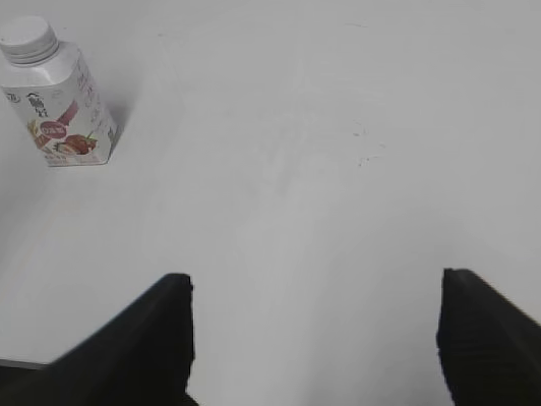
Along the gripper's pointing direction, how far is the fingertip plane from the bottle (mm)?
276mm along the approach axis.

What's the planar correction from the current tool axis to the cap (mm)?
It needs 197mm to the left and 32mm up.

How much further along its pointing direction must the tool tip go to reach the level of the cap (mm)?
Something like 272mm.

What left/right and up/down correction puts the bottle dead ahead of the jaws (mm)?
About 191mm to the left and 1mm up.

